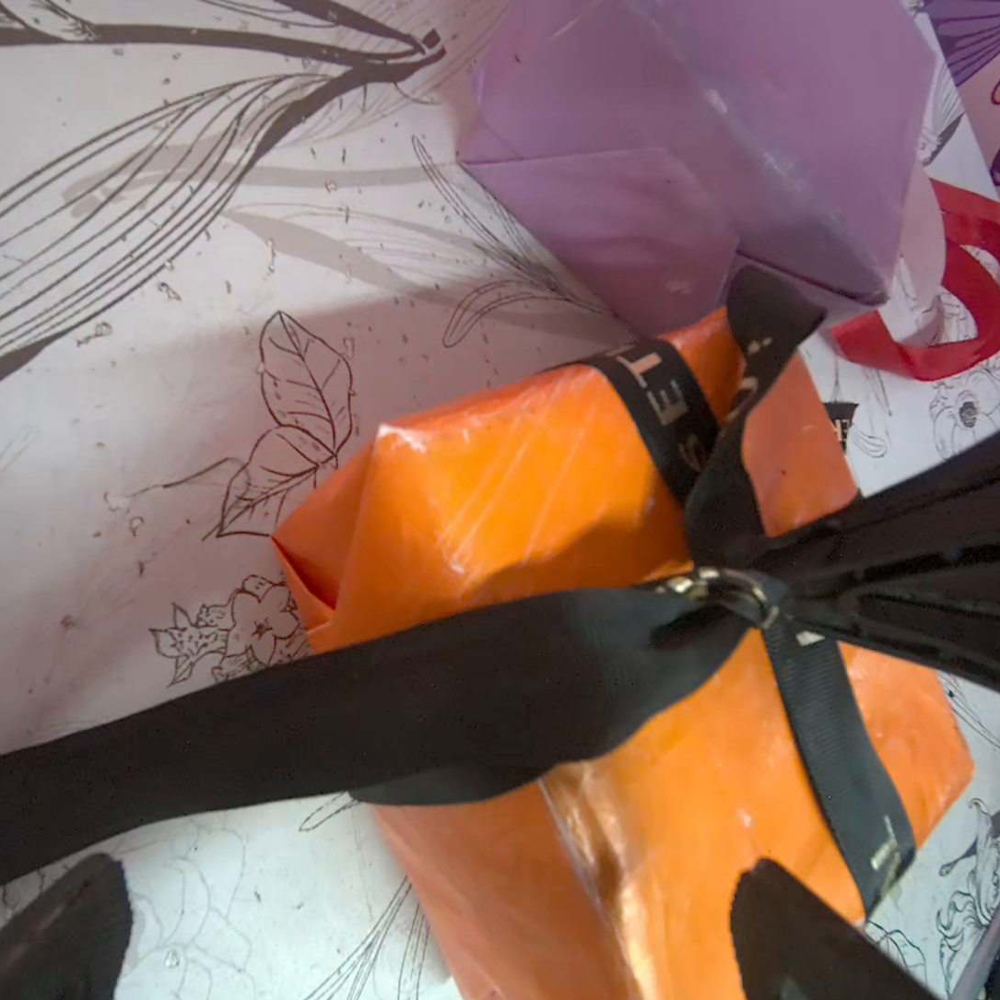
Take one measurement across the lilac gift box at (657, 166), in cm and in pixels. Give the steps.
Real span ≈ 15.4 cm
Edge pixels: (465, 166), (916, 166)
Apparent span = 916 − 465 = 451 px
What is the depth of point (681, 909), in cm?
11.2
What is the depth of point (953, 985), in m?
0.278
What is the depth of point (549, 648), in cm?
10.0
